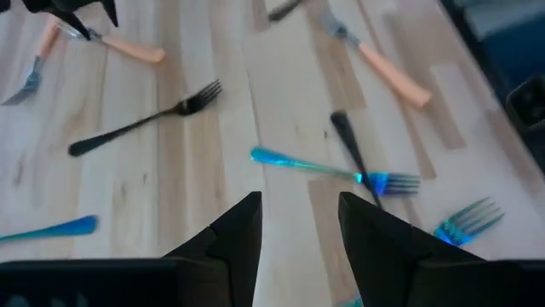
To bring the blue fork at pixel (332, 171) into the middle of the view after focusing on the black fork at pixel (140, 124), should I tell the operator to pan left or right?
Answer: right
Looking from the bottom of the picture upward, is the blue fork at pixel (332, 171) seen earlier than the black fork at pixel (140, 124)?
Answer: yes
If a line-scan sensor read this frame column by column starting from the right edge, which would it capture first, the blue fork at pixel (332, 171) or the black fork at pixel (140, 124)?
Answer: the blue fork
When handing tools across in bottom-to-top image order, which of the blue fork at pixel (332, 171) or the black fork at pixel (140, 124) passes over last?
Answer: the black fork
